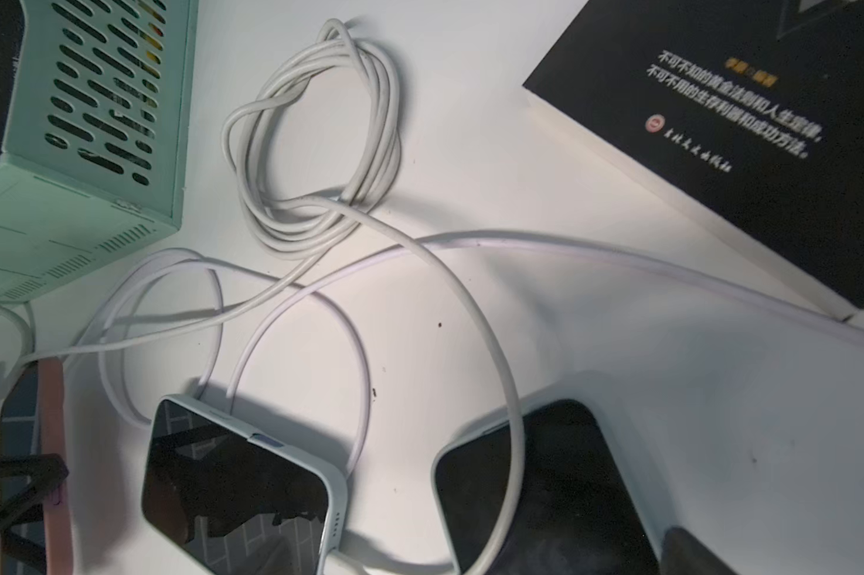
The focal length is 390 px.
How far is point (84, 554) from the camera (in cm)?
26.9
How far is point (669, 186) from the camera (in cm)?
14.7
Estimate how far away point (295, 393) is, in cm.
21.8
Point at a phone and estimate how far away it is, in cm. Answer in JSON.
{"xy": [232, 490], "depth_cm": 20.4}
